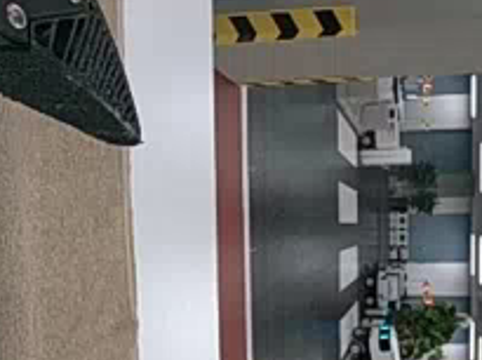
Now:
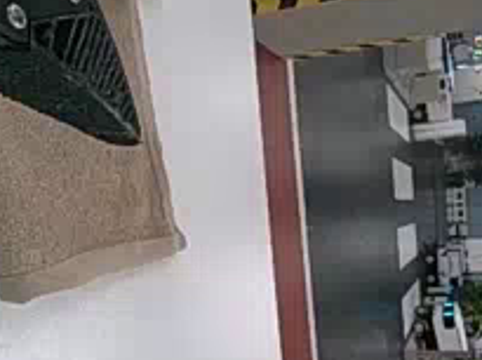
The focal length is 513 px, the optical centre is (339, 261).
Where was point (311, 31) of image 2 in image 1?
[267, 64]
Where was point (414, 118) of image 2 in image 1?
[363, 144]
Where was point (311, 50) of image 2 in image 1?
[266, 80]
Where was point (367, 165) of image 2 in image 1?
[314, 188]
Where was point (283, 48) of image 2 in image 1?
[238, 76]
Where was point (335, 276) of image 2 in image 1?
[275, 295]
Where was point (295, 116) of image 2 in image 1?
[246, 139]
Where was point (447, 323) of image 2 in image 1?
[383, 346]
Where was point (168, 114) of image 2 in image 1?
[141, 197]
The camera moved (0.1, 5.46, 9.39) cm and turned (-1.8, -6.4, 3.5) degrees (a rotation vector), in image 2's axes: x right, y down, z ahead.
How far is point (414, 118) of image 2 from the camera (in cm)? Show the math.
Match in image 1: (363, 144)
Lens distortion: small
Without the rotation = (363, 144) rotated by (1.8, 6.4, -3.5) degrees = (413, 122)
Disparity in y = 122 - 118 = 4 px, too small to triangulate
Estimated depth ~ 901.1 cm
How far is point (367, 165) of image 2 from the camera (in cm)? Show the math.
Match in image 1: (314, 188)
Lens distortion: small
Without the rotation = (314, 188) rotated by (1.8, 6.4, -3.5) degrees = (366, 171)
Disparity in y = 171 - 165 = 6 px, too small to triangulate
Estimated depth ~ 521.3 cm
